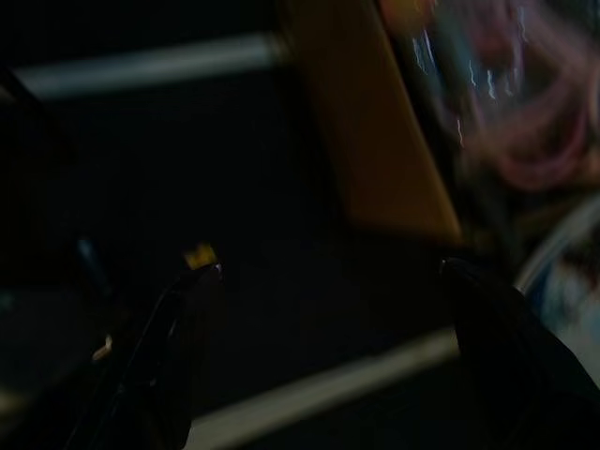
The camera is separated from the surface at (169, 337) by 0.073 m.
